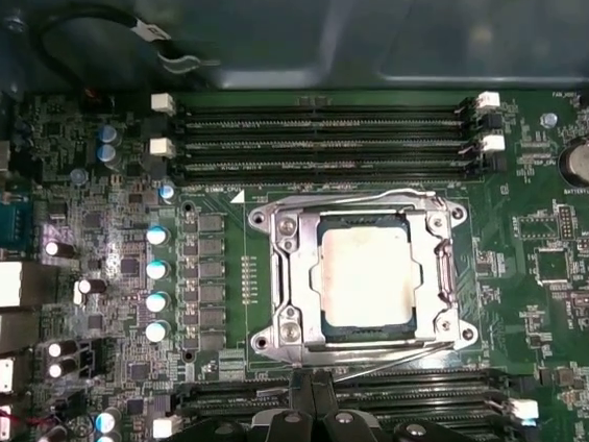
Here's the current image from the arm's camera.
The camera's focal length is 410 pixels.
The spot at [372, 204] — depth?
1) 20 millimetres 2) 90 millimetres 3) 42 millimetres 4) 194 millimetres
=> 4) 194 millimetres
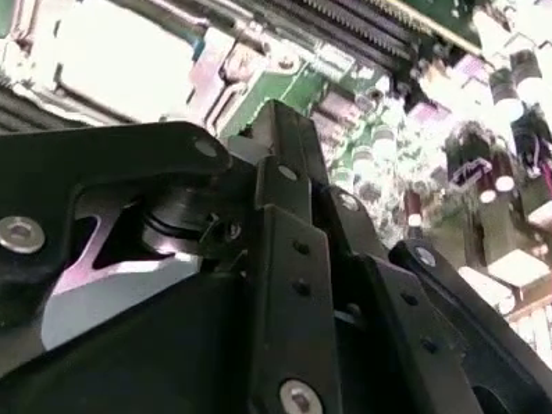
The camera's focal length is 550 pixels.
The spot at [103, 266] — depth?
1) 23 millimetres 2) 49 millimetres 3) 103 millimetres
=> 3) 103 millimetres
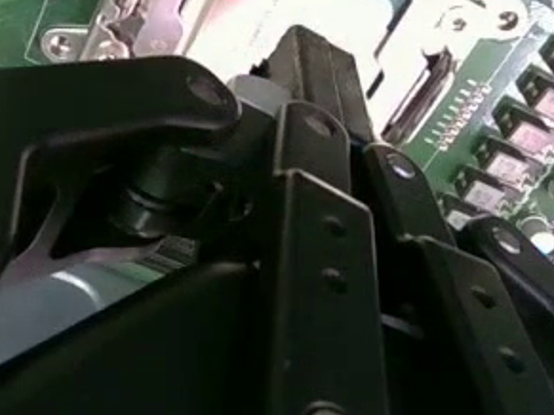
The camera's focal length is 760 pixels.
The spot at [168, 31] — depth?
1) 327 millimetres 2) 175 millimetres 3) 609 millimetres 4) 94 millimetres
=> 2) 175 millimetres
